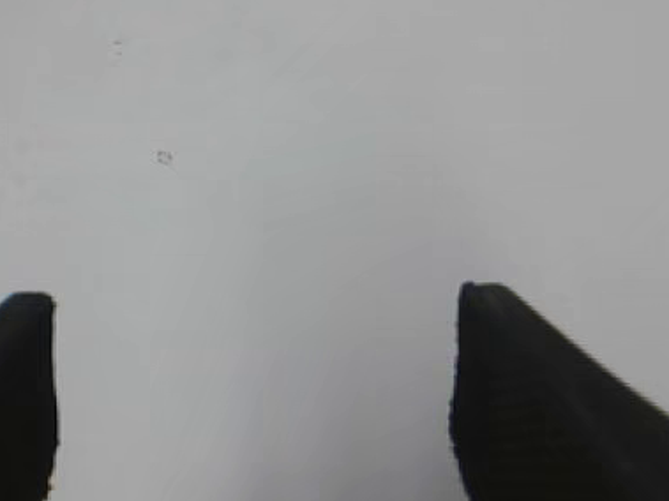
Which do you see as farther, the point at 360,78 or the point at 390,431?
the point at 360,78

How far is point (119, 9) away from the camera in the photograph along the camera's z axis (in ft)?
1.61

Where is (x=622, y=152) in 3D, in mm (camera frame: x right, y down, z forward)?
(145, -50, 450)

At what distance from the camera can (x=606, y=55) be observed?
488mm

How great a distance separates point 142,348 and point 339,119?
161 millimetres

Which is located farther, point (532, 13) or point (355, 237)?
point (532, 13)

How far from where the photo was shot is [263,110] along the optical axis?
45.4 centimetres

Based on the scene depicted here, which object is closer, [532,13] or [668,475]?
[668,475]

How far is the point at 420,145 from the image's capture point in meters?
0.45

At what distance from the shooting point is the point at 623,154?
0.45m

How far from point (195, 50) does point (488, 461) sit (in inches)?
15.84

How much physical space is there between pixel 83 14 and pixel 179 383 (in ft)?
0.79

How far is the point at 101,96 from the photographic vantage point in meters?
0.45

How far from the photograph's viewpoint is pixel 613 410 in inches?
3.55

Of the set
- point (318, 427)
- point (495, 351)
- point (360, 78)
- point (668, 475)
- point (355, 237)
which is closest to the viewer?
point (668, 475)

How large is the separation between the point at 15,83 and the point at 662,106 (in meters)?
0.35

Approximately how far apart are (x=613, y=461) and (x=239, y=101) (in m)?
0.40

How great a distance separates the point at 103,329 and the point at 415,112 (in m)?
0.20

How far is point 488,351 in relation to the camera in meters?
0.11

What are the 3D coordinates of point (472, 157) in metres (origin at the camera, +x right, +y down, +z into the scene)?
(0.070, -0.047, 0.444)

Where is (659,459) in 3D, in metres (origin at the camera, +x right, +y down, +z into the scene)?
(0.029, 0.018, 0.082)

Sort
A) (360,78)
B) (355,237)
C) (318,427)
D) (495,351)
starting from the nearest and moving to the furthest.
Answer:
1. (495,351)
2. (318,427)
3. (355,237)
4. (360,78)

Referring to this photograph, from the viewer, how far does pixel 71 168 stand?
1.401 feet
